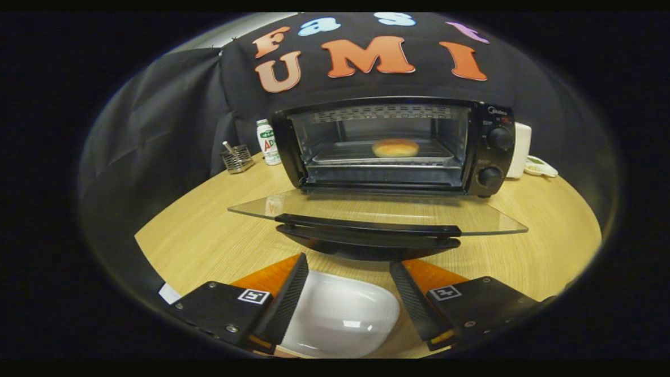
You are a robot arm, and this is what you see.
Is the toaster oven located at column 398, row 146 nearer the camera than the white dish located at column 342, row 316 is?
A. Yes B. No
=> B
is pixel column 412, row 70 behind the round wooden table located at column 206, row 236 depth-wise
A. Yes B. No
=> A
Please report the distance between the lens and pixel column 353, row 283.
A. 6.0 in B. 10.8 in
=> A
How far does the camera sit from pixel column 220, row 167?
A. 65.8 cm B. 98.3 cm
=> B
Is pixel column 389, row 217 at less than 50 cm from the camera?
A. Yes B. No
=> A
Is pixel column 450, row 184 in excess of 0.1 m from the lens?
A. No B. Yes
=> B
